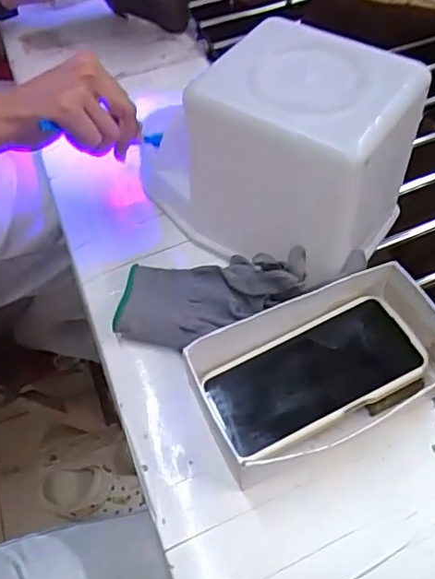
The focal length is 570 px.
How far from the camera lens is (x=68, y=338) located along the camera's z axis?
0.990m

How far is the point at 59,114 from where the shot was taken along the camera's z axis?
453 mm

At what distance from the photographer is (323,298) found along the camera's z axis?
455 millimetres

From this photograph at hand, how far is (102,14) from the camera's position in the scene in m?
0.833

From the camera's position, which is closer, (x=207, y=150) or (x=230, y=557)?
(x=230, y=557)

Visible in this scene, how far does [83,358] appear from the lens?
40.15 inches

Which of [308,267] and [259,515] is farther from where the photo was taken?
[308,267]

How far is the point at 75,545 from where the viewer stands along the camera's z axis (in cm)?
46.7

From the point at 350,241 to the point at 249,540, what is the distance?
0.237 metres

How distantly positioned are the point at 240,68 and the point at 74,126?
138 millimetres

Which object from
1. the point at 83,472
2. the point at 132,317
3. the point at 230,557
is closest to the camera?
the point at 230,557

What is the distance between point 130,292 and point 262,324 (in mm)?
126

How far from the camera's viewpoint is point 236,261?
51.5 centimetres

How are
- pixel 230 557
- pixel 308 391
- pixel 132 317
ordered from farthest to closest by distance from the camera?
pixel 132 317 > pixel 308 391 > pixel 230 557

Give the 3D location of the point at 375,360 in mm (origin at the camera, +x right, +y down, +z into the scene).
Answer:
(121, 55, 434)

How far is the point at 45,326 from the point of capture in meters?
0.970

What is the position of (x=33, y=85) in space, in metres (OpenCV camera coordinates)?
(-0.148, -0.164, 0.471)

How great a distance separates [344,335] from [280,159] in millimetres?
147

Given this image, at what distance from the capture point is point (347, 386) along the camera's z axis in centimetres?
42.4

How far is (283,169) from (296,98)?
5.0cm

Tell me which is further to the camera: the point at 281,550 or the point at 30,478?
the point at 30,478

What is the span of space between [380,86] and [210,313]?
0.218m

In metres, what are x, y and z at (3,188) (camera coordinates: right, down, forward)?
(-0.242, -0.114, 0.657)
